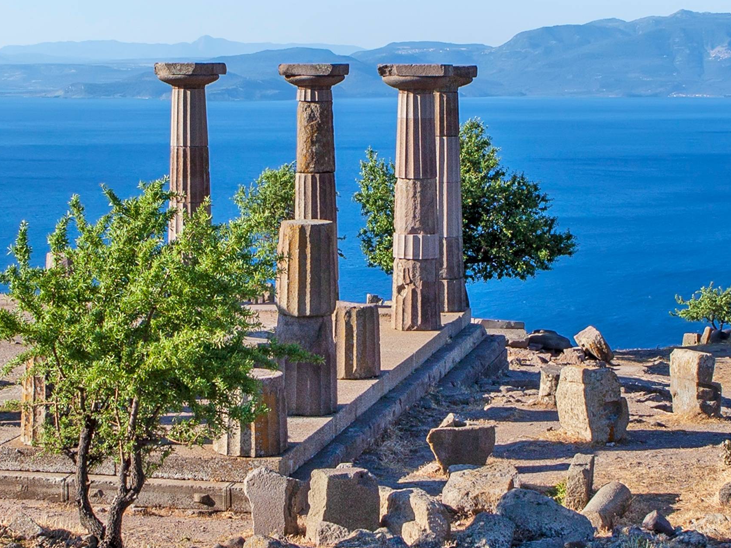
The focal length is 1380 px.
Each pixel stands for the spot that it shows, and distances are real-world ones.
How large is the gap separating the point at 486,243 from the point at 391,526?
21.7 m

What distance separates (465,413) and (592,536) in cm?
752

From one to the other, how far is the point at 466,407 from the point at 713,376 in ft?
19.2

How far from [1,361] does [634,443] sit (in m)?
9.68

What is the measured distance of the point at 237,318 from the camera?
500 inches

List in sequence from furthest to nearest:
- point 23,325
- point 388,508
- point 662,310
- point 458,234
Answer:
point 662,310 > point 458,234 > point 388,508 > point 23,325

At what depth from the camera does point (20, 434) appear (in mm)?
16197

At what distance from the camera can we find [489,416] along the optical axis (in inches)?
829

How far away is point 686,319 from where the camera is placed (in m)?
54.9

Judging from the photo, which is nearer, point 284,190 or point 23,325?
point 23,325

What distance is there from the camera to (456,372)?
77.5 feet

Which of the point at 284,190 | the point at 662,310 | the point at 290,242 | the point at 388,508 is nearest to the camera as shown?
the point at 388,508

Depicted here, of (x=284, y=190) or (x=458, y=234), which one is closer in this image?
(x=458, y=234)

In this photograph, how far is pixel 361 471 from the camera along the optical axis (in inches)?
565

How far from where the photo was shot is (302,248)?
17418 millimetres

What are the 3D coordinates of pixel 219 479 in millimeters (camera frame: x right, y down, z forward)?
(-1655, 2327, 15634)

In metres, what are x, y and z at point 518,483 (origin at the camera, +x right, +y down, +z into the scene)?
(1.60, 2.22, 15.00)

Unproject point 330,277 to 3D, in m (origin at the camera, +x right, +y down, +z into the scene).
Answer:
(-0.45, 0.04, 17.60)

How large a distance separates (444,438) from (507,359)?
9542 millimetres

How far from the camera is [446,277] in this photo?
25.9 m

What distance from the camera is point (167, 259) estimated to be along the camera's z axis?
1229cm

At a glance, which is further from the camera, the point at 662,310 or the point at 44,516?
the point at 662,310

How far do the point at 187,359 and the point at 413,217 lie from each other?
12.2 meters
